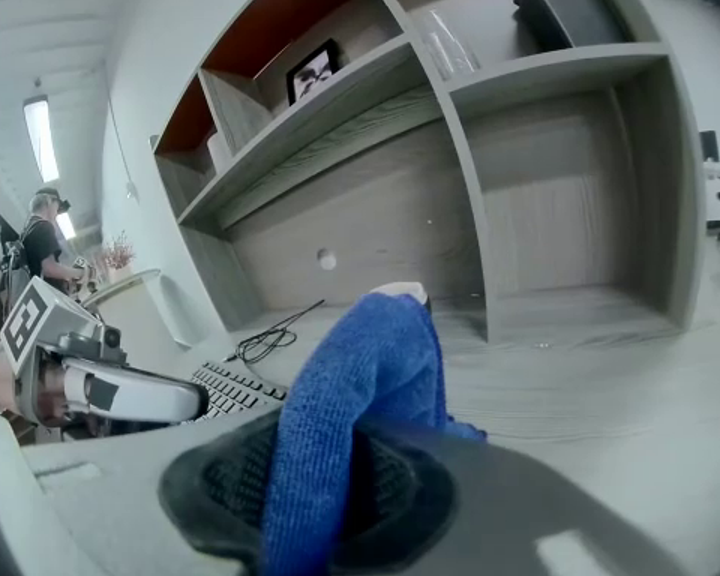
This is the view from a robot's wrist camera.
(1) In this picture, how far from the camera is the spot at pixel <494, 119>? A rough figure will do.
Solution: 0.26 m
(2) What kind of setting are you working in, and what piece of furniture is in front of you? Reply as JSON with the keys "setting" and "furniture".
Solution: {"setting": "indoor room", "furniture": "desk with shelves"}
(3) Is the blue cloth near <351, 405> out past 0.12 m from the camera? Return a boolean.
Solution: false
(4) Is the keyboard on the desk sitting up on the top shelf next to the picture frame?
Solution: No, the keyboard is down on the desk surface, not on the top shelf.
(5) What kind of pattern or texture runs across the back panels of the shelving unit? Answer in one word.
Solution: Woodgrain
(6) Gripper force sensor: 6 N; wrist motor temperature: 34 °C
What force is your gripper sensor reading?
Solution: 6 N
